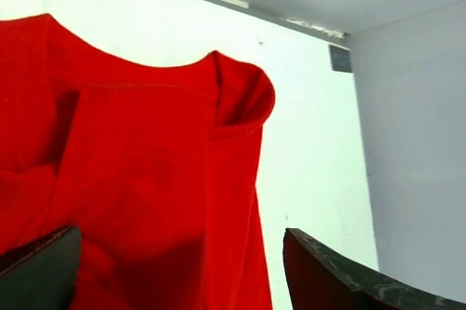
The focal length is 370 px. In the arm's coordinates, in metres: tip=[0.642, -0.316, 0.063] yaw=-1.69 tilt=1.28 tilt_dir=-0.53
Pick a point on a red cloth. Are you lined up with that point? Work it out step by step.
Red cloth: at (153, 181)
Going straight down, the gripper lands at: (152, 236)
Error right in the picture ≈ -0.003 m
Error up in the picture ≈ 0.023 m
Picture right, in the arm's axes = (cos(yaw), sin(yaw)) = (cos(-1.69), sin(-1.69)) = (-0.119, -0.993)
Picture up, in the arm's axes = (-sin(yaw), cos(yaw)) = (0.993, -0.119)
Move = error right × picture right + error up × picture up = -0.003 × (-0.119, -0.993) + 0.023 × (0.993, -0.119) = (0.023, 0.000) m
Goal = tip + move = (0.642, -0.316) + (0.023, 0.000) = (0.665, -0.316) m
Distance to move = √(0.023² + 0.000²) = 0.023 m
Lined up (within 0.02 m)? 0.023 ≥ 0.02, so no
